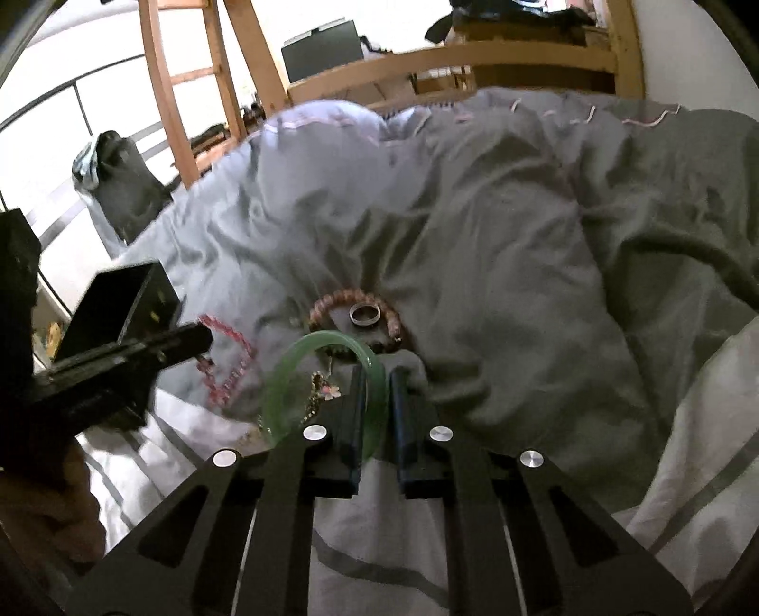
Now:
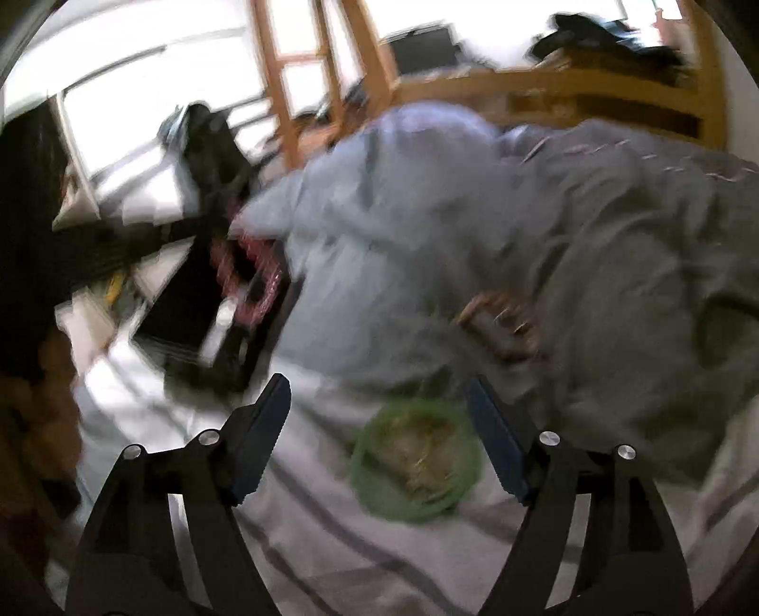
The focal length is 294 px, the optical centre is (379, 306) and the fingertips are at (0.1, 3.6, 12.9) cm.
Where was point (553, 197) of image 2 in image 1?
[425, 166]
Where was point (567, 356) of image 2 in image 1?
[431, 341]
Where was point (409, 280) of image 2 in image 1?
[270, 287]
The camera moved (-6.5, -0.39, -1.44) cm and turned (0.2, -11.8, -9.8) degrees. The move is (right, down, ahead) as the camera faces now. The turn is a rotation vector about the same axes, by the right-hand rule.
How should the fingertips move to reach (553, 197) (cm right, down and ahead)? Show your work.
In image 1: (425, 166)
Lens distortion: too large to triangulate
Depth by eye ≈ 24.7 cm
Right of the camera ≈ 17.8 cm
Down from the camera ≈ -11.1 cm
From the fingertips = (right, down, depth) - fingertips = (17.8, -11.1, 24.7) - (0.1, 3.6, 12.9) = (17.7, -14.7, 11.8) cm
Is that point where the fingertips would close? no
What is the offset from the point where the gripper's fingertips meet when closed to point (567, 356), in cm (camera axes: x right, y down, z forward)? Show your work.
In image 1: (431, 341)
Lens distortion: too large to triangulate
Depth by eye ≈ 16.1 cm
Right of the camera ≈ 12.3 cm
Down from the camera ≈ 3.3 cm
From the fingertips = (right, down, depth) - fingertips = (12.3, 3.3, 16.1) - (0.1, 3.6, 12.9) = (12.2, -0.3, 3.2) cm
Is that point where the fingertips would close? no
